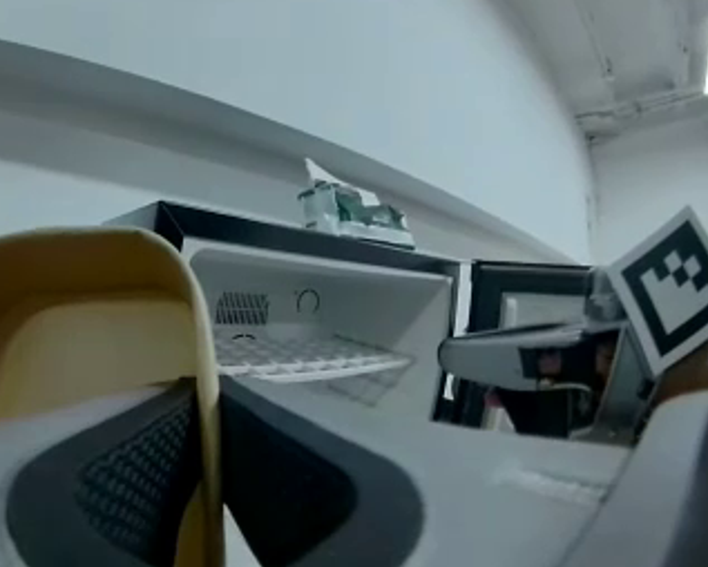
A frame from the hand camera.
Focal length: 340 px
For the point at (249, 184) and the point at (298, 396), whose distance to the camera is larger?
the point at (249, 184)
Could you estimate how far the point at (387, 21) is from the camera, in cm? Roughly is fine. Spell it out.
eighty-five centimetres
Please compute the straight-line distance between the point at (43, 25) and the point at (427, 181). In cm, please. Roughly is fine. Spell it out.
ninety-seven centimetres
From this vantage point, how far off is the point at (427, 181), in cm? Roughly is fine. Spell it out.
ninety-seven centimetres
What's farther from the viewpoint: the point at (376, 152) or the point at (193, 248)?
the point at (376, 152)
What's the as-the-crow-flies distance from the point at (376, 152) to the point at (387, 21), in cm? Roughly is fine. Spell it out.
forty-five centimetres
distance the point at (193, 248) and the point at (298, 396)
In cm, please. Roughly is fine. Spell it out.
sixteen centimetres
How far away does the point at (43, 25) sit from the point where this was shot, in cm? Roughly is fine. Spell it out.
twenty-four centimetres
